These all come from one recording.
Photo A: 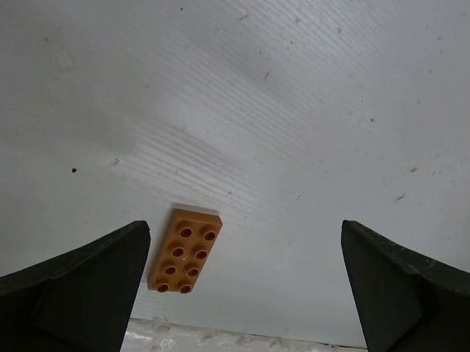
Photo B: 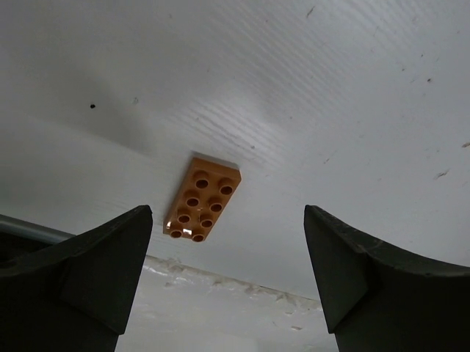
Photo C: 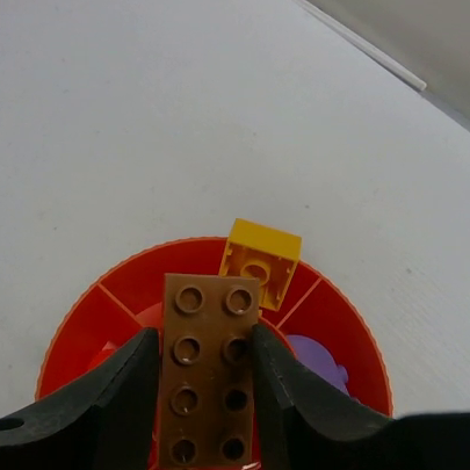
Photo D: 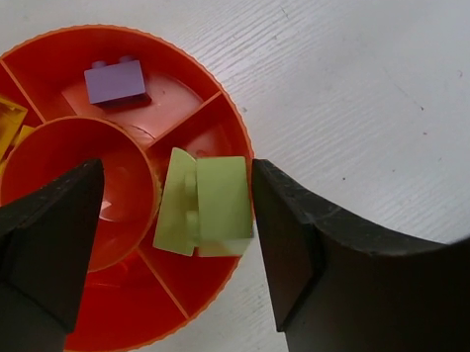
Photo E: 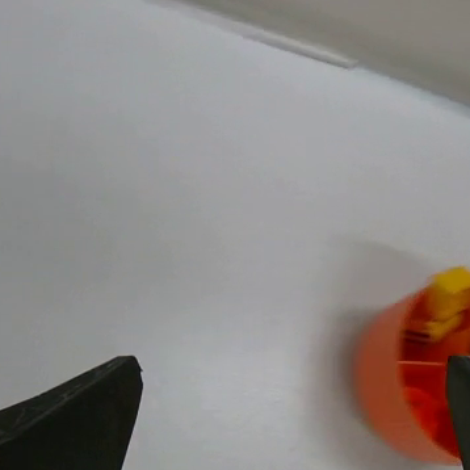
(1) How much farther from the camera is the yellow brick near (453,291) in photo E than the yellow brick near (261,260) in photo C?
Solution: 17.8cm
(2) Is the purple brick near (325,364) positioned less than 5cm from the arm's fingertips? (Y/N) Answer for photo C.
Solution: N
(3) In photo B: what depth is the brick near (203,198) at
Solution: about 18.4cm
